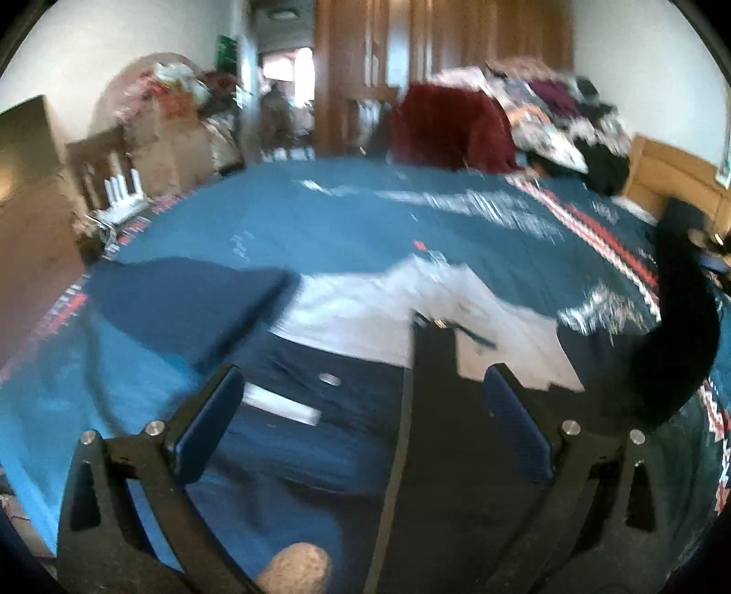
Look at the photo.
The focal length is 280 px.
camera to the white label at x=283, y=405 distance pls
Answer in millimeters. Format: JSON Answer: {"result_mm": 272}
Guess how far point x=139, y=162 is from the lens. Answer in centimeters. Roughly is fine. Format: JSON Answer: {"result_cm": 115}
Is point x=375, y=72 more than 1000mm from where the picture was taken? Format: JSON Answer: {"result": true}
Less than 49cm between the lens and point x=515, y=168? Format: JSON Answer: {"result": false}
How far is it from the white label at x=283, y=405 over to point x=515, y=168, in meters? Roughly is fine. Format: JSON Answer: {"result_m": 1.38}
